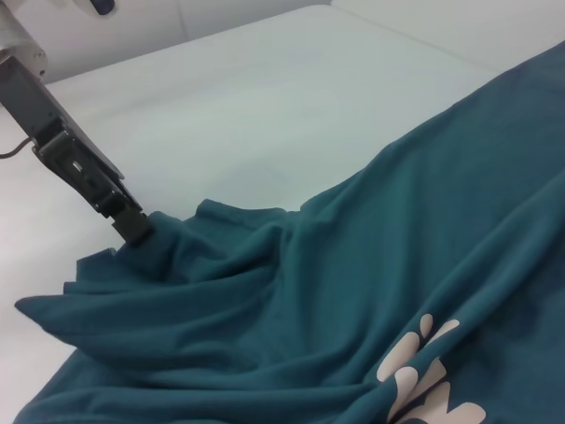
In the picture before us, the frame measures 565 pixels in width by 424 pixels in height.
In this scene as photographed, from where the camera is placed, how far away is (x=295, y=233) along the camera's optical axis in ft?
1.293

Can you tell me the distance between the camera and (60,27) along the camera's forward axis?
787 mm

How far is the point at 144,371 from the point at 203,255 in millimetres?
93

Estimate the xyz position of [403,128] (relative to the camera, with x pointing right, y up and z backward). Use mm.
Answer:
(109, 76, -510)

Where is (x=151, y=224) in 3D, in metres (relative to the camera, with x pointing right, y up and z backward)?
(-0.089, -0.009, -0.387)

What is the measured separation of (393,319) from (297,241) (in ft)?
0.310

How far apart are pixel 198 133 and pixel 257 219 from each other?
0.176m

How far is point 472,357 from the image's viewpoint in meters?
0.293

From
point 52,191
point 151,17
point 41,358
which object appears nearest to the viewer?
point 41,358

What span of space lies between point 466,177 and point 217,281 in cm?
20.5

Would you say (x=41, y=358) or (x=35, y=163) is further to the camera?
(x=35, y=163)

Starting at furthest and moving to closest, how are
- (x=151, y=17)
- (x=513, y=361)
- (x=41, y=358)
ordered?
1. (x=151, y=17)
2. (x=41, y=358)
3. (x=513, y=361)

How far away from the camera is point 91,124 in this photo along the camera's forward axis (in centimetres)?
62.3

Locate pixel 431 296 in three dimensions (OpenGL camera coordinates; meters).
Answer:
(0.083, -0.047, -0.316)

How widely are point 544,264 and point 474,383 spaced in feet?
0.321

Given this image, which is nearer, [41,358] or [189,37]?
[41,358]

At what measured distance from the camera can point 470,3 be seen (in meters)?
0.746

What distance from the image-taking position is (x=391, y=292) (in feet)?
1.107

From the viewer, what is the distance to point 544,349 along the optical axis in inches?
11.46

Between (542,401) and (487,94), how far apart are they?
13.24 inches

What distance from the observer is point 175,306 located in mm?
344

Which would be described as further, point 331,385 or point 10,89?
point 10,89

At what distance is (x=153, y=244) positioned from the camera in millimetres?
386
